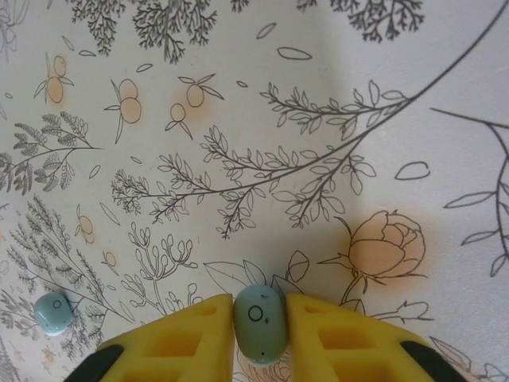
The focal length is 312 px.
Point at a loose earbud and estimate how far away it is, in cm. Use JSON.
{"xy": [54, 312], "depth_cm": 16.4}
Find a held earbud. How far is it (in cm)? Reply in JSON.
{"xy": [260, 318], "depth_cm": 8.8}
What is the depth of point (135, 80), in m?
0.104
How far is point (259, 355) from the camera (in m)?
0.088
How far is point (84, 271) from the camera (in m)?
0.155
